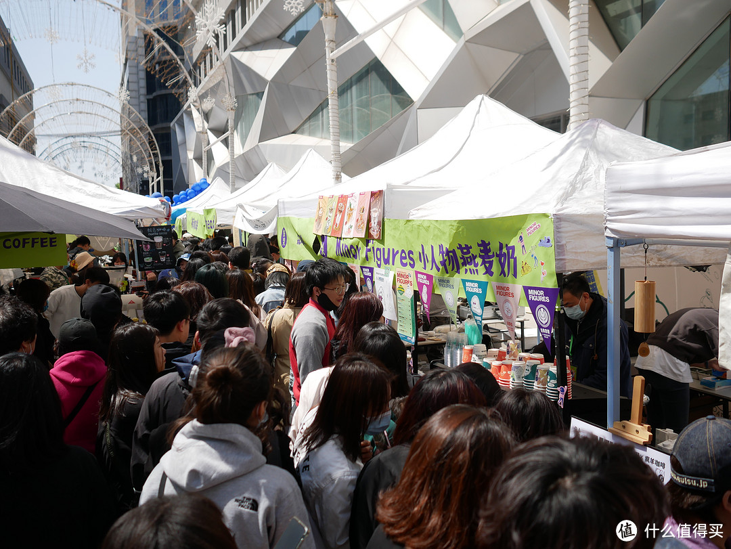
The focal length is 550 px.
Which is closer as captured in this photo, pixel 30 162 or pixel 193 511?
pixel 193 511

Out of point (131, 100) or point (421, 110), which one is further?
point (131, 100)

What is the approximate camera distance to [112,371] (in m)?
3.25

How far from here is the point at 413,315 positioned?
5.30m

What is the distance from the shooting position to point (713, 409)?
5.95 metres

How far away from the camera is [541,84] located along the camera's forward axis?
14656 millimetres

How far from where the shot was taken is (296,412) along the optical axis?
3141 mm

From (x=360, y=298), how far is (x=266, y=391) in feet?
7.15

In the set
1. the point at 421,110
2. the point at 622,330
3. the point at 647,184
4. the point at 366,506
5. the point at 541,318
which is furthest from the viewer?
the point at 421,110

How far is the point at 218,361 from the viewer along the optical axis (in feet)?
7.03

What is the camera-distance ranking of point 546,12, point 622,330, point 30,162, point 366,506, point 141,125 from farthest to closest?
point 141,125
point 546,12
point 30,162
point 622,330
point 366,506

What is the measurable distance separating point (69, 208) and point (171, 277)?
8.33ft

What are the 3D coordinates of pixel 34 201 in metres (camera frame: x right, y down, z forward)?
(-2.99, -0.66, 4.95)

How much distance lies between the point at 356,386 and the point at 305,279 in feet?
6.62

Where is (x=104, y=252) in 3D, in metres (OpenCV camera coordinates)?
(-6.12, -0.52, 12.84)

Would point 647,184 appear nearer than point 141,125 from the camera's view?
Yes

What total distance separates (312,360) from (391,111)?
57.9ft

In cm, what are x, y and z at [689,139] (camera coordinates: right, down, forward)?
(615, -257, 1041)

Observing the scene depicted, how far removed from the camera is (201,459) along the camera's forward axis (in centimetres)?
190

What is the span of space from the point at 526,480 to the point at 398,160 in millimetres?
6421

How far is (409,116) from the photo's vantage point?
18.7 metres

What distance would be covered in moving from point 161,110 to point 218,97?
47.0 meters

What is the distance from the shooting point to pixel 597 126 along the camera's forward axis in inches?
177
